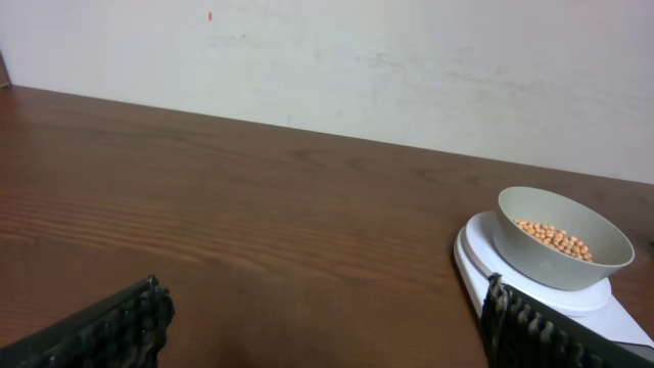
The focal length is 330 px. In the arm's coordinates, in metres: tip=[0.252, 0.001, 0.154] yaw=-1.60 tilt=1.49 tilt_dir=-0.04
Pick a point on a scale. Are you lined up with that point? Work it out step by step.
Scale: at (591, 306)
Where the gripper would land, going straight down: below the image
Offset right in the image ≈ 0.261 m
Offset up in the image ≈ 0.136 m
Image right, in the arm's axes = (cos(yaw), sin(yaw)) = (cos(-1.60), sin(-1.60)) = (-0.029, -1.000)
Image up, in the arm's axes = (-sin(yaw), cos(yaw)) = (1.000, -0.029)
Move = offset right · image right + offset up · image up = 0.261 · (-0.029, -1.000) + 0.136 · (1.000, -0.029) = (0.128, -0.265) m
Target = tip + move = (0.252, 0.001) + (0.128, -0.265) = (0.380, -0.264) m
Distance to move = √(0.128² + (-0.265)²) = 0.294 m
Lined up (within 0.02 m)? 0.294 ≥ 0.02, so no
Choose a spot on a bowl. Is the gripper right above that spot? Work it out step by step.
Bowl: at (534, 204)
Where the gripper would land, going straight down: below the image
Offset right in the image ≈ 0.244 m
Offset up in the image ≈ 0.237 m
Image right, in the arm's axes = (cos(yaw), sin(yaw)) = (cos(-1.60), sin(-1.60)) = (-0.029, -1.000)
Image up, in the arm's axes = (-sin(yaw), cos(yaw)) = (1.000, -0.029)
Move = offset right · image right + offset up · image up = 0.244 · (-0.029, -1.000) + 0.237 · (1.000, -0.029) = (0.230, -0.251) m
Target = tip + move = (0.252, 0.001) + (0.230, -0.251) = (0.482, -0.250) m
Distance to move = √(0.230² + (-0.251)²) = 0.340 m
Lined up (within 0.02 m)? 0.340 ≥ 0.02, so no
